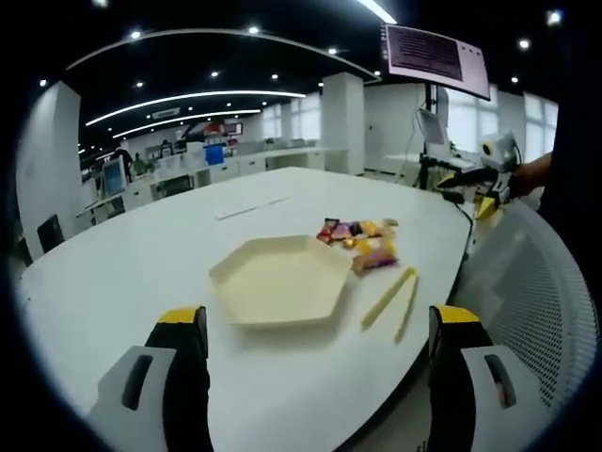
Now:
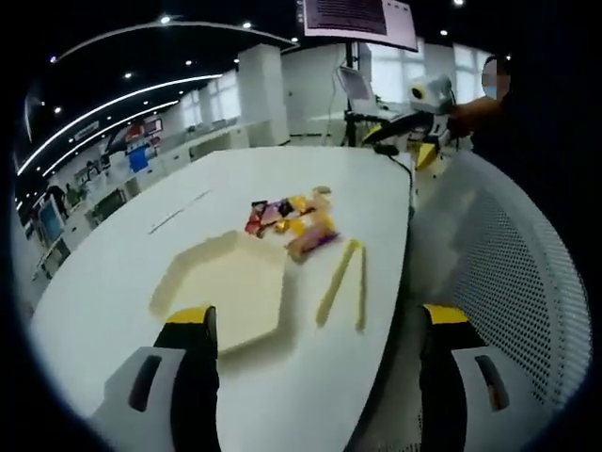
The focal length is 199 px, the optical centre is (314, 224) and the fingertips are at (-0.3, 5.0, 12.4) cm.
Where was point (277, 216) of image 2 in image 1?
[347, 234]
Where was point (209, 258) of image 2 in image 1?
[277, 251]
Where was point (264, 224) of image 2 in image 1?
[334, 238]
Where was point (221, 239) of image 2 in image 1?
[293, 239]
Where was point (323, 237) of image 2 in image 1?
[384, 260]
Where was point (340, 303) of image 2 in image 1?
[386, 316]
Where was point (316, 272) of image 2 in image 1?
[372, 287]
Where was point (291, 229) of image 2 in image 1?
[357, 246]
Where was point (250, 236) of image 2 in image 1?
[321, 243]
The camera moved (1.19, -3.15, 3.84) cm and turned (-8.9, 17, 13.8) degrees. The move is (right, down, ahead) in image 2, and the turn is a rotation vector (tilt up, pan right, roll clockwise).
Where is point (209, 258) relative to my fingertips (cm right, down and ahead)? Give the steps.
In image 1: (277, 251)
Lens distortion: too large to triangulate
Depth by eye ≈ 30.0 cm
Right of the camera ≈ -17.8 cm
Down from the camera ≈ 5.8 cm
From the fingertips = (right, down, depth) - fingertips = (-17.8, 5.8, 30.0) - (-0.3, 5.0, 12.4) = (-17.5, 0.8, 17.6) cm
Would the fingertips close on that exact spot? no
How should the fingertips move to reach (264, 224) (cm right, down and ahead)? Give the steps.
In image 1: (334, 238)
Lens distortion: small
With the camera's turn undone = (334, 238) rotated by (8.9, -17, -13.8) degrees = (274, 209)
Shift in y = 209 - 224 = -15 px
Pixels from centre = 209 - 224 = -15 px
Depth = (focal length * move down - pixels from centre * move ahead) / shift = (199 * (-3.15) - (-15) * 3.84) / (-15) = (-626.85 - (-57.6)) / (-15) = -569.25 / (-15) = 38.0 cm
Right of the camera = (x - centre x) * depth / focal length = (264 - 314) * 38.0 / 199 = -9.5 cm
Down from the camera = (y - centre y) * depth / focal length = (224 - 224) * 38.0 / 199 = 0.0 cm
From the fingertips = (right, down, depth) - fingertips = (-9.5, 0.0, 38.0) - (-0.3, 5.0, 12.4) = (-9.2, -5.0, 25.6) cm
Would the fingertips close on that exact spot? no
